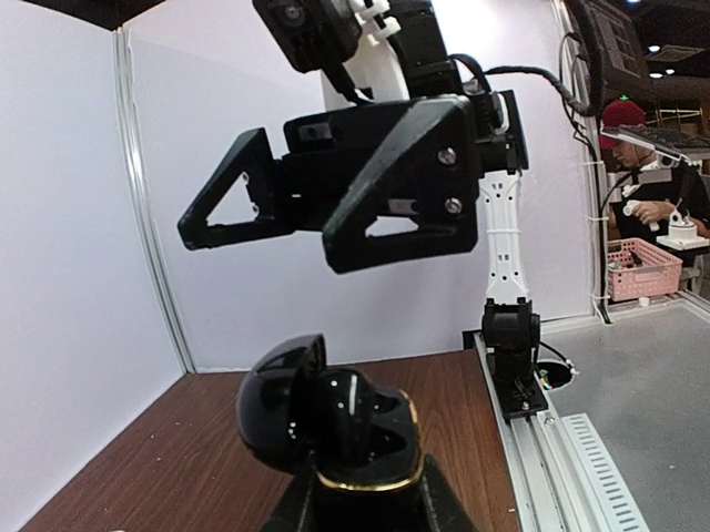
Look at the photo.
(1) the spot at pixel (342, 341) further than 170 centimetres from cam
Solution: No
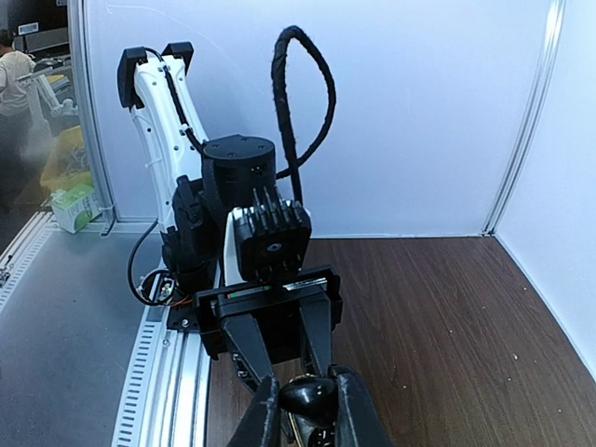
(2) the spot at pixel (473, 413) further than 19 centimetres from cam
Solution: Yes
